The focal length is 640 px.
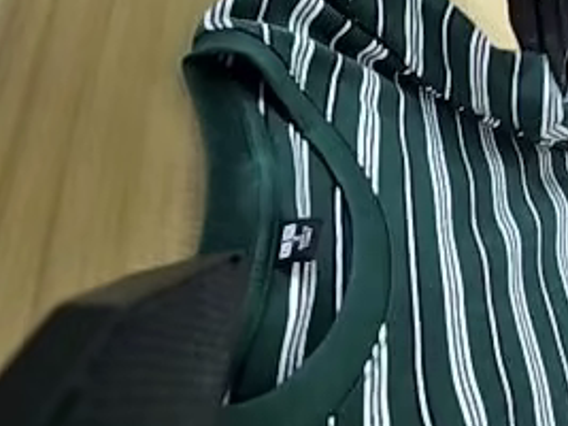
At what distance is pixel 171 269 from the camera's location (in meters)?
0.09

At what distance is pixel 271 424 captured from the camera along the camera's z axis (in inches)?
6.80

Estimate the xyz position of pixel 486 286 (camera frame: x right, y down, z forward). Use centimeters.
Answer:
(8.1, 2.9, 24.9)

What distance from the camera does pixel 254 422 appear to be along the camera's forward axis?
6.69 inches

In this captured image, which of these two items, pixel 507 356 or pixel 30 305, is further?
pixel 507 356

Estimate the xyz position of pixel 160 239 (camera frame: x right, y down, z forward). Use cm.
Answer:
(-3.6, 0.8, 20.1)

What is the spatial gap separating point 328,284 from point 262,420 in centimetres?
5.7

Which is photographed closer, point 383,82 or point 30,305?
point 30,305

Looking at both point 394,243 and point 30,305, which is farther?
point 394,243

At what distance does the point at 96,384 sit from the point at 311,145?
0.622 ft

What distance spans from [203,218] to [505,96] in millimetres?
178

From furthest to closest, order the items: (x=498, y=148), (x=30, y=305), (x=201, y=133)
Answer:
(x=498, y=148) > (x=201, y=133) > (x=30, y=305)

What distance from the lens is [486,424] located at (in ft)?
0.69

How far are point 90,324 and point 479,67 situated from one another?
276 millimetres

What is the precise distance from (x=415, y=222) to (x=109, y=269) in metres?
0.12

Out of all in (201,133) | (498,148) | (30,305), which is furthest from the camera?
(498,148)

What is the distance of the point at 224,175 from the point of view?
0.22 metres

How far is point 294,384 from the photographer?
18.4 centimetres

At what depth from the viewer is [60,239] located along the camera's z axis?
0.19 m

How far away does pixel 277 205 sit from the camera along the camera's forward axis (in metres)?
0.22

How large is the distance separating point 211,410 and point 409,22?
0.24 m

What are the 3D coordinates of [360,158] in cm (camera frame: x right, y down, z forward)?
(3.1, -2.2, 25.9)

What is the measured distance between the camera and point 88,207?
19.7cm
